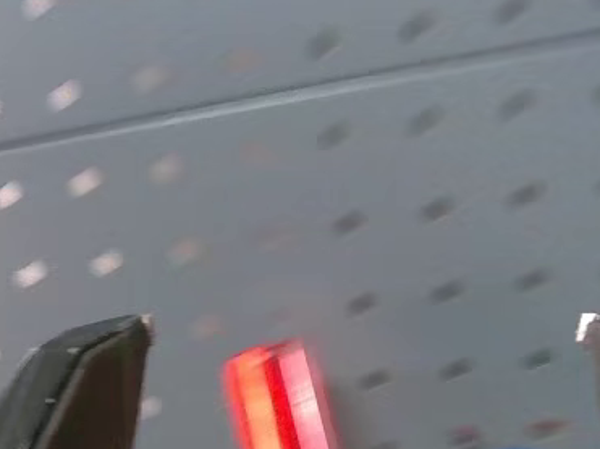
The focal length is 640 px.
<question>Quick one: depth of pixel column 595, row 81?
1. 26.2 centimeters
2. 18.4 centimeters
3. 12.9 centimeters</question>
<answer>2</answer>
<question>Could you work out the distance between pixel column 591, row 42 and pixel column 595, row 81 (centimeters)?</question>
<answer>1.1 centimeters</answer>
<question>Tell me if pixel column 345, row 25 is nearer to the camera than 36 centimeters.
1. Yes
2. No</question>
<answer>1</answer>
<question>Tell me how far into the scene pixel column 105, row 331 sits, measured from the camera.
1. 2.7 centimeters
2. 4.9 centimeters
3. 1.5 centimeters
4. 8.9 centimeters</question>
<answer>4</answer>
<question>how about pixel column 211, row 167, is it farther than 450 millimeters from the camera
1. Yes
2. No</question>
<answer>2</answer>
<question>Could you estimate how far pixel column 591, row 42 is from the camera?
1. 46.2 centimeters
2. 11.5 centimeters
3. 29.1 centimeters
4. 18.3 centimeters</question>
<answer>4</answer>
